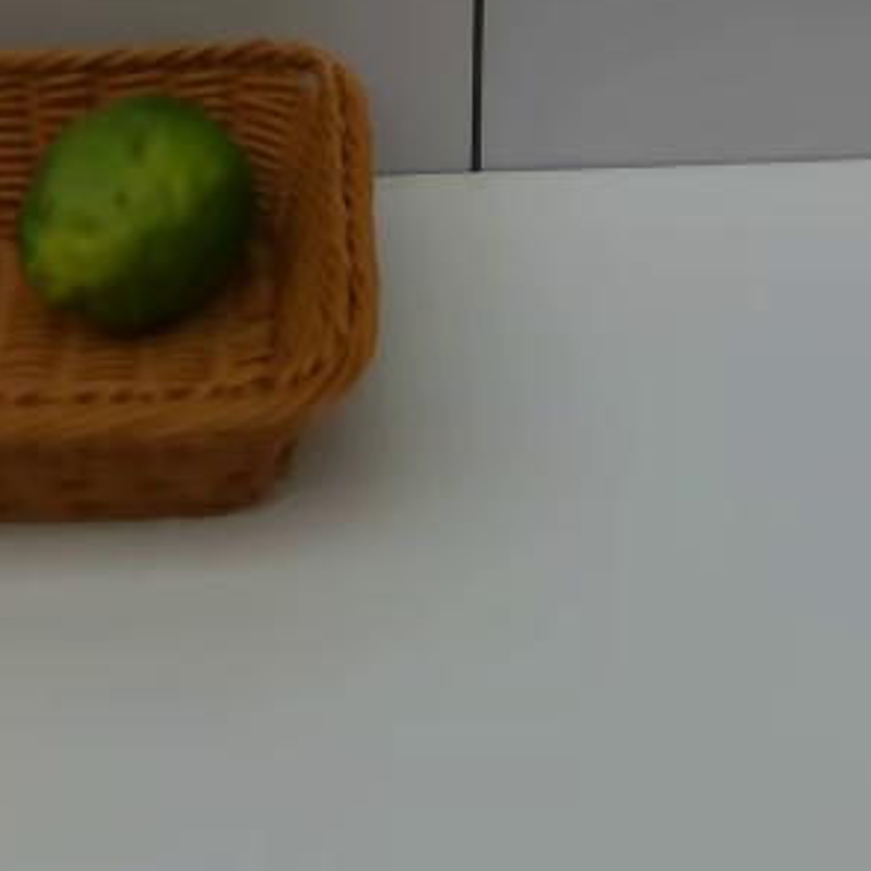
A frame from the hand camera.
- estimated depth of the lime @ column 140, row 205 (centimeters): 56.0
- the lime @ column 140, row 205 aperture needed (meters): 0.069
